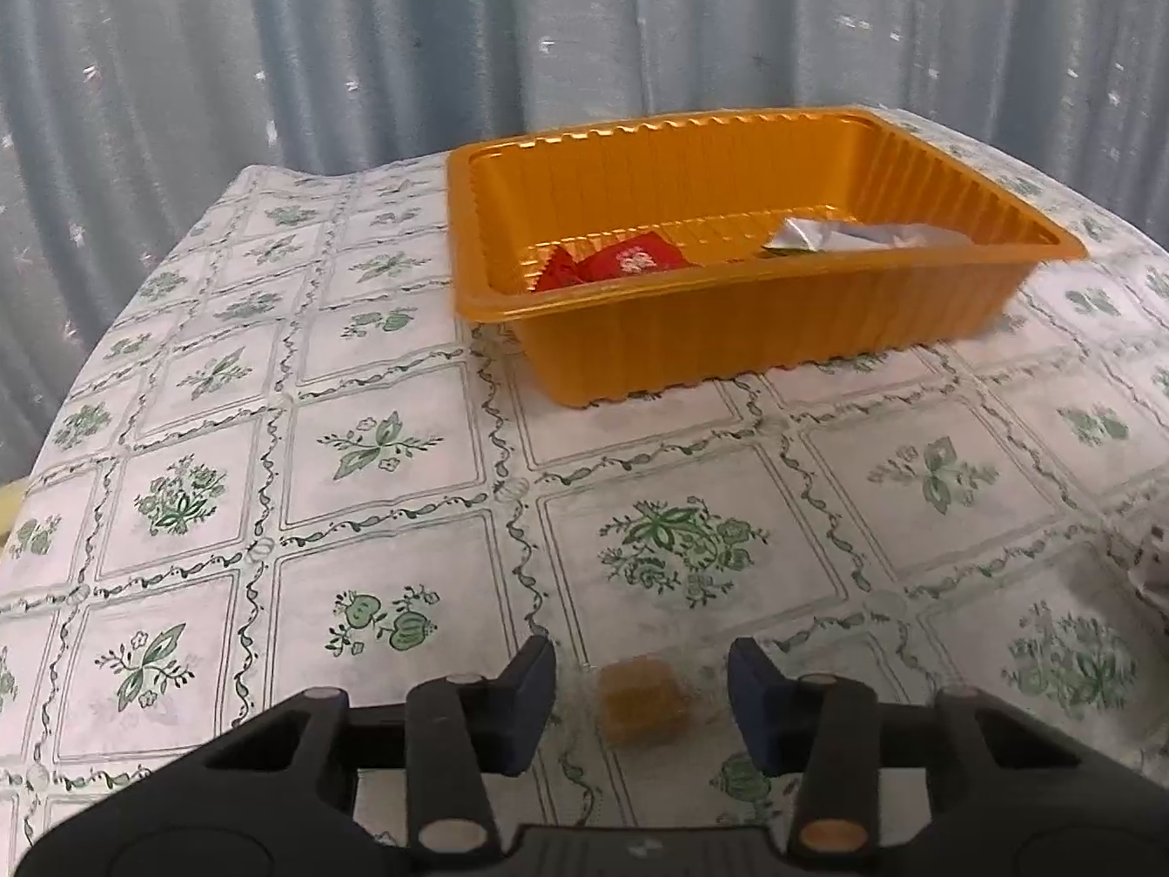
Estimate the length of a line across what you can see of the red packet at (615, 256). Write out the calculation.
Real size ≈ 4.8 cm
Opposite edges: (579, 262), (677, 247)
Apparent size = √((677 - 579)² + (262 - 247)²) = 99 px
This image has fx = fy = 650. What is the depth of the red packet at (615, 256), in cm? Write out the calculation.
Depth = focal length · real size / apparent size = 650 · 4.8 / 99 = 31.5 cm
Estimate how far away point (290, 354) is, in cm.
29.8
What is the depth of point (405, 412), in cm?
26.4
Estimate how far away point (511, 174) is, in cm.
33.6
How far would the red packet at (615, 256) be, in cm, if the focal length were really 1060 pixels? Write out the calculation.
Depth = focal length · real size / apparent size = 1060 · 4.8 / 99 = 51.4 cm
